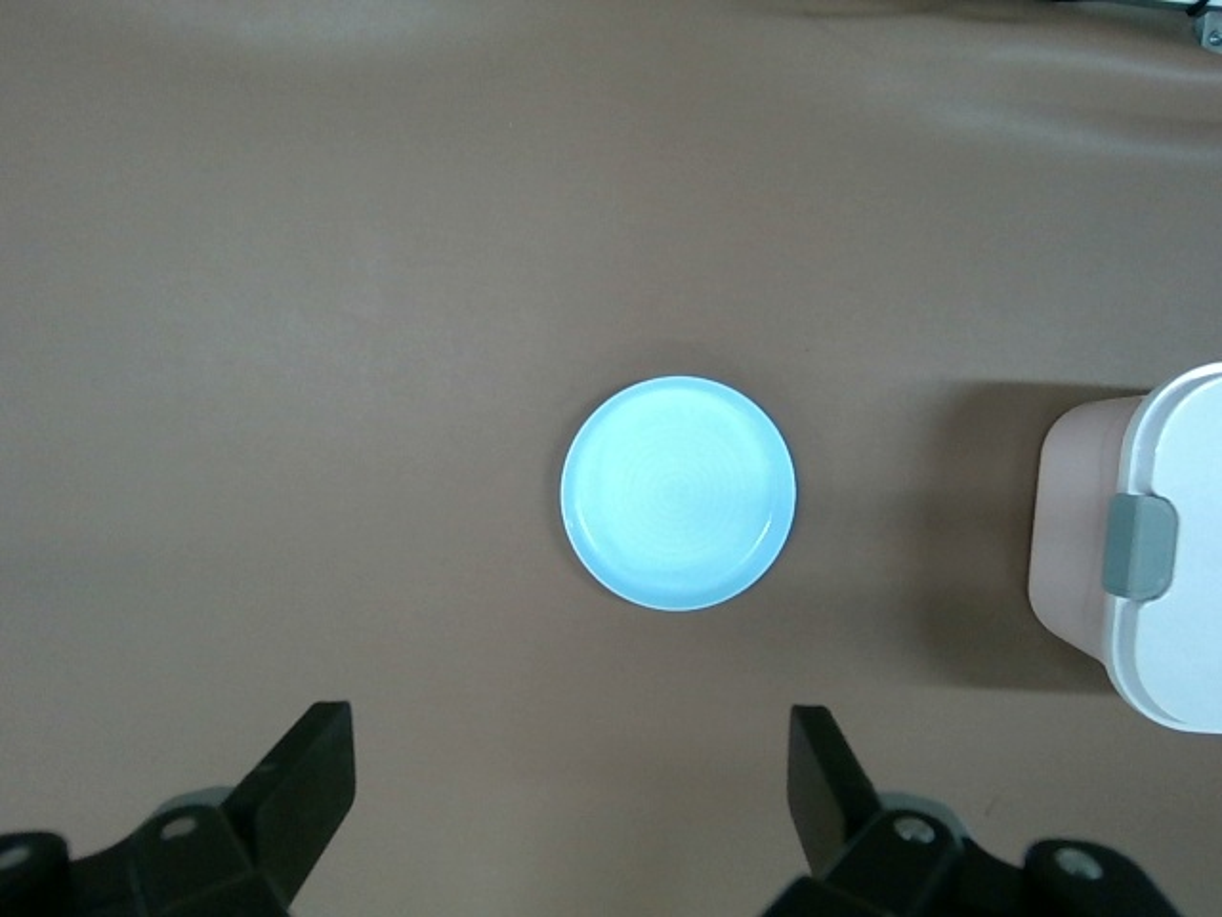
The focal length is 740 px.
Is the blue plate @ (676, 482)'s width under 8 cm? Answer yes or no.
No
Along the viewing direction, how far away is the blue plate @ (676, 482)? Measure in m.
I'd estimate 0.599 m.
